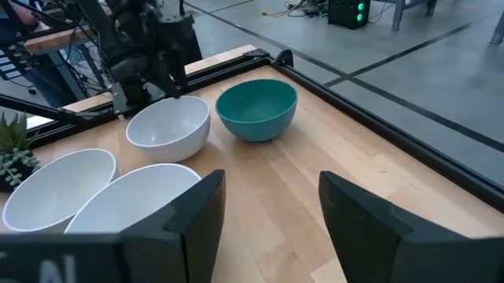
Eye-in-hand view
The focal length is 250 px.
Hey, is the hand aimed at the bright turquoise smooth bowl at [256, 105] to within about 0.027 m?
no
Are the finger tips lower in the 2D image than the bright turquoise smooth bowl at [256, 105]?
yes
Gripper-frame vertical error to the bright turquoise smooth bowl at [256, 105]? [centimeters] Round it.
down: 6
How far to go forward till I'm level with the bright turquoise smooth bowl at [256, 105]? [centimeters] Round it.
43
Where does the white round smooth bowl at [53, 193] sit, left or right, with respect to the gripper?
left
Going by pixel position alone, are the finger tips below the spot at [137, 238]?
no
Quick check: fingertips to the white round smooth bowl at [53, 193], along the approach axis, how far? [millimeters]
245
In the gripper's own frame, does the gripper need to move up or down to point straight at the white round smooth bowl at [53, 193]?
down
